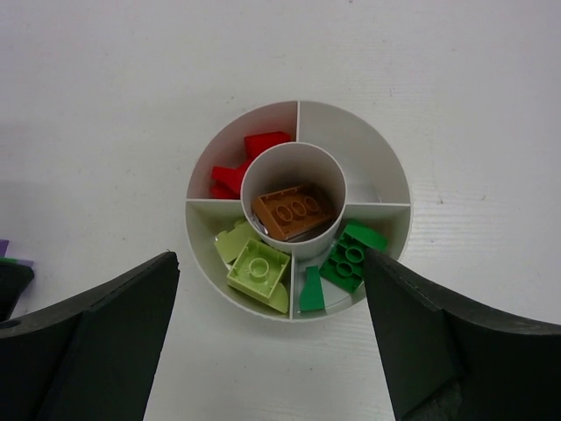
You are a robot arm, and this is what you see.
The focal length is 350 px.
> Would the orange-brown brick at (291, 211) be more than 10cm from the camera in this shot?
Yep
> Would the round white dish at (396, 167) be more than 40cm from the camera in this shot?
Nope
> Would the spot at (117, 346) be more than 5cm from the camera in this shot?
Yep
> Would the spot at (441, 269) be more than 60cm from the camera in this shot?
Nope
